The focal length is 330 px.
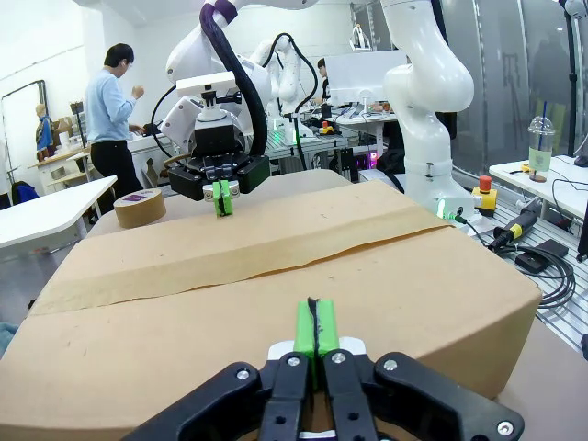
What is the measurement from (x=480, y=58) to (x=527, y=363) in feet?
11.555

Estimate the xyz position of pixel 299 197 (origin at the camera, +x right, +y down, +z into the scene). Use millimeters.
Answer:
(10, -28, 358)

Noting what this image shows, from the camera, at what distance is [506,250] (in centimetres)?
61.0

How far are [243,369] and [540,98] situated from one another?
125.43 inches

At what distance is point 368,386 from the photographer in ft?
0.330

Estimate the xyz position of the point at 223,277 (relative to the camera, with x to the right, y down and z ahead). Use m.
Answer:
(-0.047, 0.037, 0.229)

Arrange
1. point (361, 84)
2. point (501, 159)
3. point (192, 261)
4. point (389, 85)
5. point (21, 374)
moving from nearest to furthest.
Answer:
1. point (21, 374)
2. point (192, 261)
3. point (389, 85)
4. point (361, 84)
5. point (501, 159)

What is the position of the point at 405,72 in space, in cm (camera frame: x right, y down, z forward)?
(25.7, -34.1, 66.3)

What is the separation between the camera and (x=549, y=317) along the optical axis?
425 millimetres

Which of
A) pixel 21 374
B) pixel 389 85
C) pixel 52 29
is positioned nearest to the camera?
pixel 21 374

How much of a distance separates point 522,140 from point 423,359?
3.333 meters

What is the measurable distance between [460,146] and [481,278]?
4054mm

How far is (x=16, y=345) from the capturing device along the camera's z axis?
163 millimetres

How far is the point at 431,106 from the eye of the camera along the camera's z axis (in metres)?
0.625

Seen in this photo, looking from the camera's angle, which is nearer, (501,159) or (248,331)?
(248,331)

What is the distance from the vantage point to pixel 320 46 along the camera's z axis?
165.73 inches

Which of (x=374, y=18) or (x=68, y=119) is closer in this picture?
(x=374, y=18)

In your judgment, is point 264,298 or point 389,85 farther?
point 389,85

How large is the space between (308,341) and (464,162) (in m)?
4.185

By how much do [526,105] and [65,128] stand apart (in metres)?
5.903

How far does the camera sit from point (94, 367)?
6.03 inches

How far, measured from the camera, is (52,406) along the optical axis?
12.4cm

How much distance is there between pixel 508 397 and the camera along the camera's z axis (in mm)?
197
